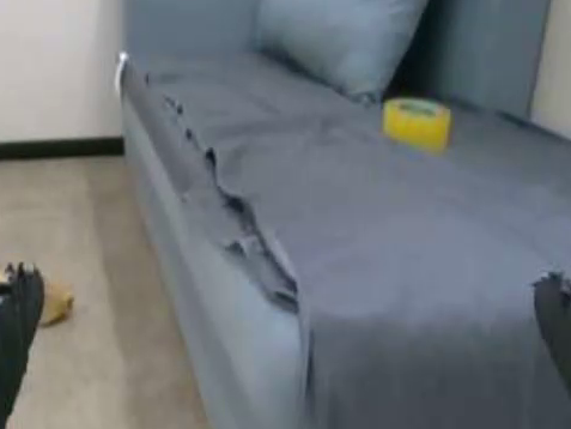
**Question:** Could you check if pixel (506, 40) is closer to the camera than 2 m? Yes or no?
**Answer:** yes

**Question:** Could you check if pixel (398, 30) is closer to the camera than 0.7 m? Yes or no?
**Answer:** no

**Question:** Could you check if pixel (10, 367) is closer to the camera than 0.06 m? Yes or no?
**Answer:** no

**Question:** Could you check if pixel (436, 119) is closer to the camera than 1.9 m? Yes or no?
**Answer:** yes

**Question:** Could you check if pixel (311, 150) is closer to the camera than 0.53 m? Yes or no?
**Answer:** no

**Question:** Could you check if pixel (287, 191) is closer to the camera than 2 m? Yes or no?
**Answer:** yes

